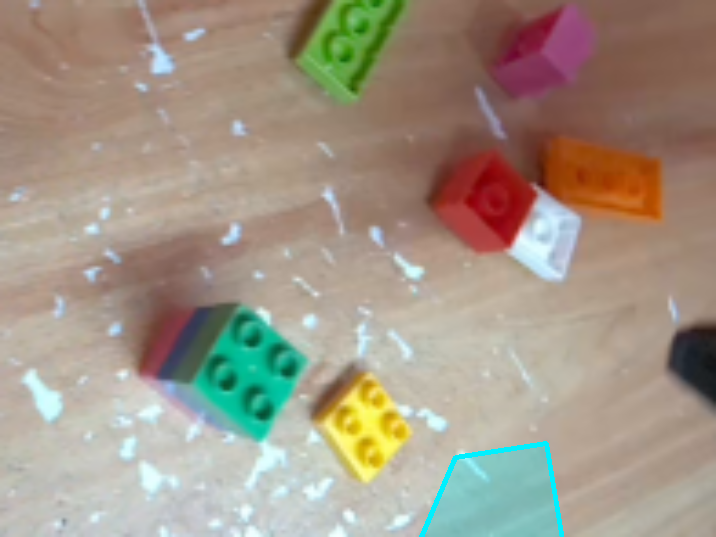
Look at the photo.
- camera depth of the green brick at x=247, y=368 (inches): 10
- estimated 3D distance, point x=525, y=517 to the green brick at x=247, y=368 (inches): 8
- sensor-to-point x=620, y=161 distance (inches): 17
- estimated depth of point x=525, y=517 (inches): 15
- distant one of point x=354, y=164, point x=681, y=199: point x=681, y=199
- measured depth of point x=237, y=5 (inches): 13
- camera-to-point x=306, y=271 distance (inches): 13
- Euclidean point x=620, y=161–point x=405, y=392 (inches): 6
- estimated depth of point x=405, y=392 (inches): 14
